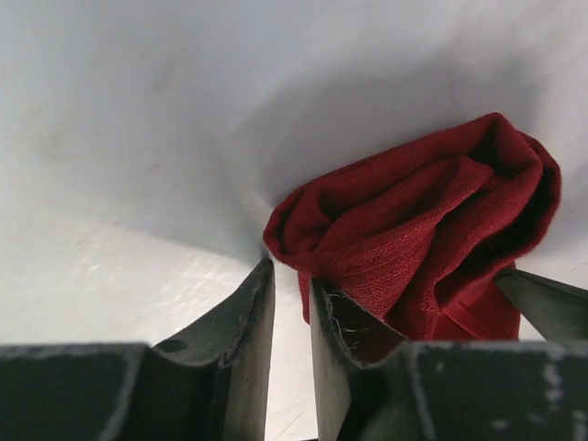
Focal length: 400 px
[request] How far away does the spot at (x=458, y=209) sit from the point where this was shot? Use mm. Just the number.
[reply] 130
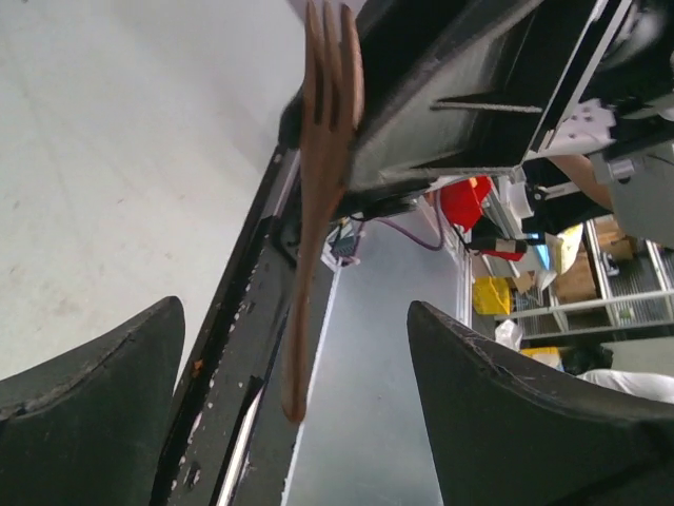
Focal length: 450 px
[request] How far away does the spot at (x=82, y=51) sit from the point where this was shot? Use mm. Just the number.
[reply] 339
